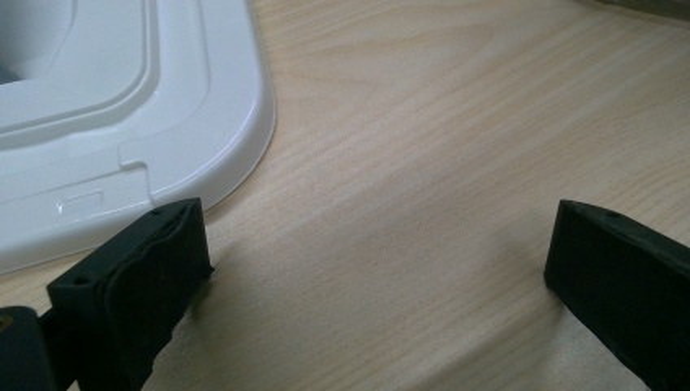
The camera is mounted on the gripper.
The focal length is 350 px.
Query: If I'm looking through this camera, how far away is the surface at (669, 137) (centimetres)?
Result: 11.8 cm
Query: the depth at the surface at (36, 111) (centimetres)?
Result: 10.9 cm
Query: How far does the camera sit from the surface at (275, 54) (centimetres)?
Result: 13.5 cm
